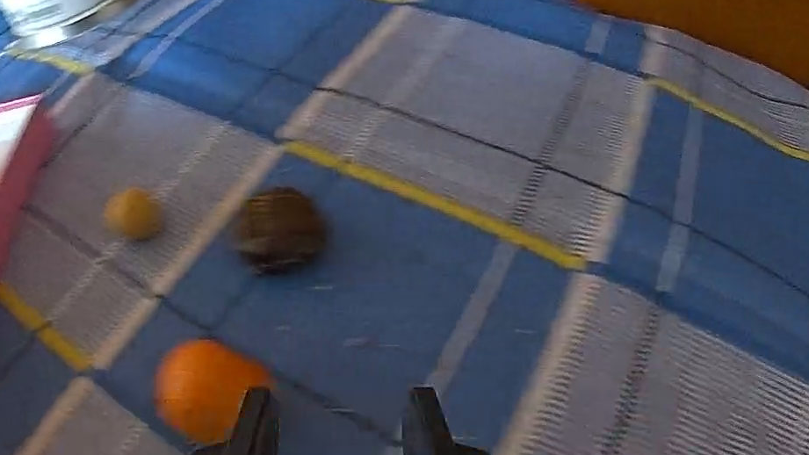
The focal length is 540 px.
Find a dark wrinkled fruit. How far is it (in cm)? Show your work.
Location: (279, 234)
Endpoints: (236, 243), (321, 215)
Apparent size = sqrt((321 - 236)^2 + (243 - 215)^2) = 89 px
Real size: about 3.9 cm
Depth = focal length * real size / apparent size = 540 * 3.9 / 89 = 23.7 cm
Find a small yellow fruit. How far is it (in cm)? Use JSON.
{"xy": [133, 213], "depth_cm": 25.3}
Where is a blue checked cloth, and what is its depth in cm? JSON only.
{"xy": [694, 301], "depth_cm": 21.2}
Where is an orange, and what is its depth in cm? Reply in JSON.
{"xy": [201, 380], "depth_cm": 18.4}
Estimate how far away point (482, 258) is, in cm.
23.9
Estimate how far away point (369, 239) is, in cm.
25.3
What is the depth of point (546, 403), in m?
0.200
